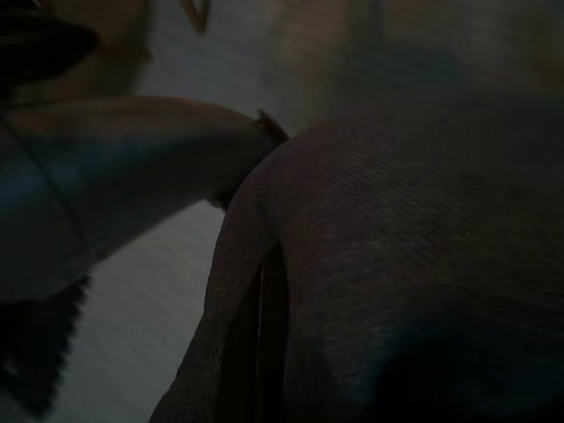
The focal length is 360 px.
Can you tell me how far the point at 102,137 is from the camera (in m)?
0.19

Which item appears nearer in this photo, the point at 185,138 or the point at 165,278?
the point at 185,138

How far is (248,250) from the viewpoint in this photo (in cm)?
9.8

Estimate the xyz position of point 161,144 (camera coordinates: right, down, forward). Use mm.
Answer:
(-74, -38, 218)

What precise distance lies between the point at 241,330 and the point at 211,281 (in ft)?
0.11

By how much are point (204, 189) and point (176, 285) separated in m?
0.63

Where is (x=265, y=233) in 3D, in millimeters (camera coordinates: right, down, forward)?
(-5, 7, 99)

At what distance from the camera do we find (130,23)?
93.6 cm

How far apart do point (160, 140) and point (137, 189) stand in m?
0.03

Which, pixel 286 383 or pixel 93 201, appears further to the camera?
pixel 93 201

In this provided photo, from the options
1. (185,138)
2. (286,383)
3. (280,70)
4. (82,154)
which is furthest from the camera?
(280,70)

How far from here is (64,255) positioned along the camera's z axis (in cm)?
18.2

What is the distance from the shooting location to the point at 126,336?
0.87 metres

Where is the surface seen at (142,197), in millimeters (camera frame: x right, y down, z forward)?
(-83, -6, 213)

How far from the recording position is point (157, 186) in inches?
8.67

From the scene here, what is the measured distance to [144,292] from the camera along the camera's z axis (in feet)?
2.84

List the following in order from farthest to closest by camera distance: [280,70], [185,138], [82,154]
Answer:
[280,70], [185,138], [82,154]

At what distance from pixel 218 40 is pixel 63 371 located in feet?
3.06

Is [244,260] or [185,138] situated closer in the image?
[244,260]

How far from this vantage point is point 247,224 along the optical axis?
0.10 metres

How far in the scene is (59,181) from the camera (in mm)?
173
